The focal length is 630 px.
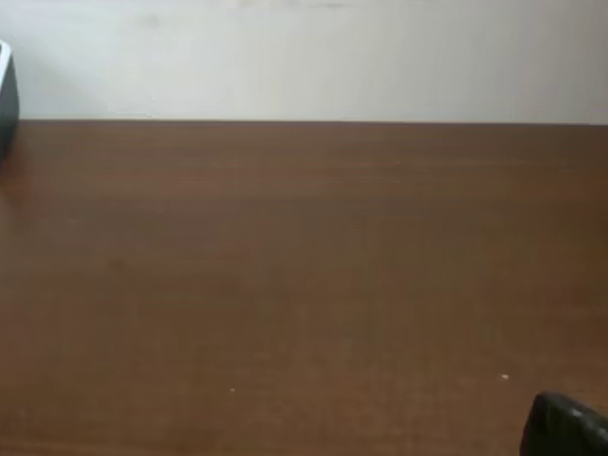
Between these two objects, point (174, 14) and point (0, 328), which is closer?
point (0, 328)

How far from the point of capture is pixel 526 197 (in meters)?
0.522

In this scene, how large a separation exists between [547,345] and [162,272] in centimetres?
23.1

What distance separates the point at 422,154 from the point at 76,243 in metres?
0.316

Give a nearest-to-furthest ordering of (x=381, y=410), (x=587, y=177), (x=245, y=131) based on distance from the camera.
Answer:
(x=381, y=410) → (x=587, y=177) → (x=245, y=131)

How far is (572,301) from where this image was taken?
41.1cm

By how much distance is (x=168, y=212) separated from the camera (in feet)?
1.531

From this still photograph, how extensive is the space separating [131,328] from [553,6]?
1.557 ft

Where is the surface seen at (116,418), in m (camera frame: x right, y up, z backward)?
(-0.093, -0.094, -0.302)

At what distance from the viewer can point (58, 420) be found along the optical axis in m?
0.298

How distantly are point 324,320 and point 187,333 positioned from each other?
81 mm

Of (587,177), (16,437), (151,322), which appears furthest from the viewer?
(587,177)

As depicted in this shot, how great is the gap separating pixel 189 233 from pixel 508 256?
220 mm

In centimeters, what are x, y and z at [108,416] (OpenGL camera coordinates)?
(-9.7, -9.3, -30.3)

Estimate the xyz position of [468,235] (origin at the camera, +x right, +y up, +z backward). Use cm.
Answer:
(11.5, -0.5, -46.8)

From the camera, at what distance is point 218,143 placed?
0.576 m

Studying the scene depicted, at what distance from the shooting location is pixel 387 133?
2.010 ft

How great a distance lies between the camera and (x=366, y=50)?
1.955ft

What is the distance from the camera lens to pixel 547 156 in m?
0.588

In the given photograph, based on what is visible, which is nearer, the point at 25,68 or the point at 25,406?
the point at 25,406

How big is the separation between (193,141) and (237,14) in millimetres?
124

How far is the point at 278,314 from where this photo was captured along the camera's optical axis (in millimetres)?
379
